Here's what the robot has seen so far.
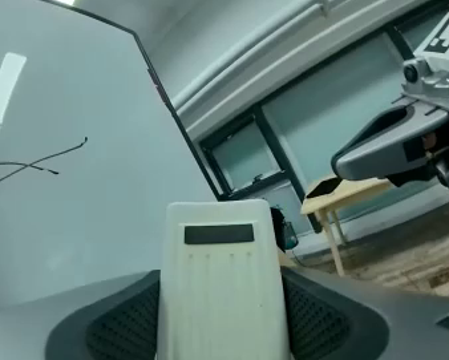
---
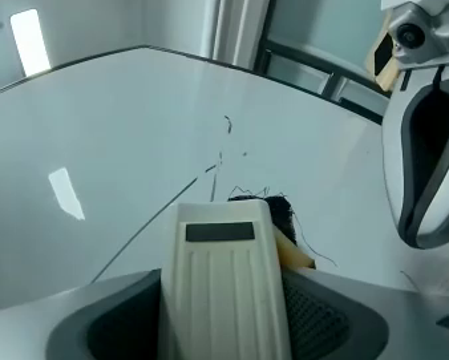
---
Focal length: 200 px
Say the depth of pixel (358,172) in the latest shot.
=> 0.23 m
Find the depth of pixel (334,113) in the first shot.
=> 2.11 m
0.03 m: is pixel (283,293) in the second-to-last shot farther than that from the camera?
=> Yep
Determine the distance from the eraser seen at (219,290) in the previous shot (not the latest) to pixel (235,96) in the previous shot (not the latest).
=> 2.29 m
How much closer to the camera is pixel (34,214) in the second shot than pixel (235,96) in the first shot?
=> 2.03 m
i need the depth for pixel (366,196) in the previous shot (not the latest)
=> 1.21 m
